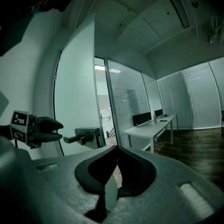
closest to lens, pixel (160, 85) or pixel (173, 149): Pixel (173, 149)
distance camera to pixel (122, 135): 1.20 m
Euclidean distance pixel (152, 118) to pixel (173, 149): 1.01 m
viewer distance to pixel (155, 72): 2.22 m
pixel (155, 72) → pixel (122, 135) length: 2.91 m
